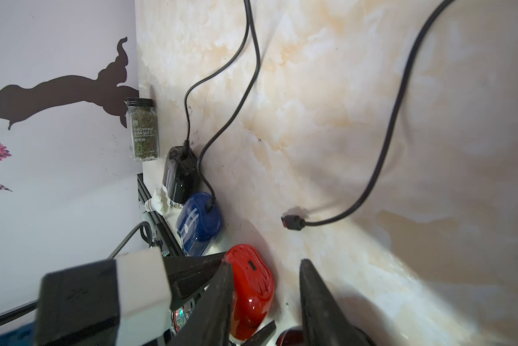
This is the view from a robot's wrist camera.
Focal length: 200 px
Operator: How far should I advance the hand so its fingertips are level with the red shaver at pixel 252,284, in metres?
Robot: ~0.038 m
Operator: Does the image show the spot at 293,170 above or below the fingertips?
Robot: above
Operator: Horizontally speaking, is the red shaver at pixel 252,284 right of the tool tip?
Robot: nope
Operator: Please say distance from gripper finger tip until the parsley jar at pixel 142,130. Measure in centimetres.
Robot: ~36.4 cm
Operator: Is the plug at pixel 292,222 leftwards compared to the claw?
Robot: nope
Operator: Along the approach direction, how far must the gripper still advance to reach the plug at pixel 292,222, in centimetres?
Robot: ~4.8 cm
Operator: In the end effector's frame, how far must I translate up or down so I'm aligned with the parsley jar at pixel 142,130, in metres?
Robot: down 0.035 m
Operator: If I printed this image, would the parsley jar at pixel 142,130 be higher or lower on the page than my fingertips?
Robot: higher
